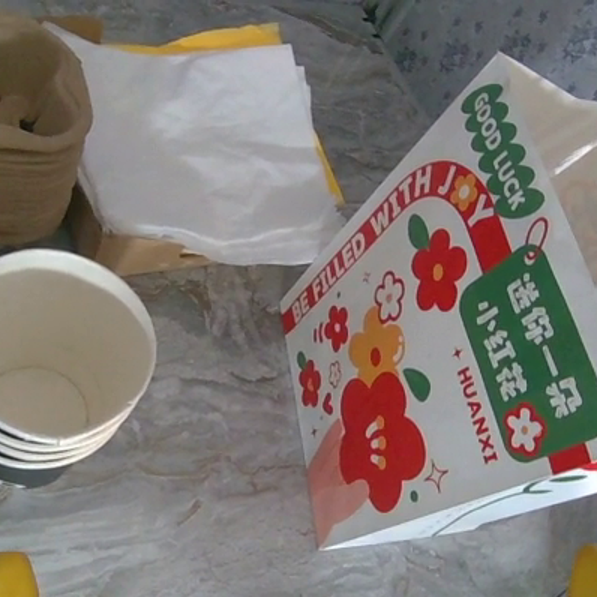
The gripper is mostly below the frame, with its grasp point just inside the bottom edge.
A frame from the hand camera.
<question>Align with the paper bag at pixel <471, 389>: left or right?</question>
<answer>Should be right.</answer>
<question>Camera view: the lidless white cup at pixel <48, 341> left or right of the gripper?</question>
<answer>The answer is left.</answer>
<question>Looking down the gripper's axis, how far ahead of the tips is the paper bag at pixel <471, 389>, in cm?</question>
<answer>Roughly 20.4 cm.</answer>
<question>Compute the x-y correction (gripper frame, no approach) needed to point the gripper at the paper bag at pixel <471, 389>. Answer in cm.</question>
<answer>You'd move 9.1 cm right and 7.4 cm down.</answer>
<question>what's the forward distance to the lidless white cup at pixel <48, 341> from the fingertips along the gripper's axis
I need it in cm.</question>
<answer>Looks like 22.8 cm.</answer>
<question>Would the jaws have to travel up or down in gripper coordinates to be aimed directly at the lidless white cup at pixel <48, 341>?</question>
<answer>It's down in the gripper's frame.</answer>
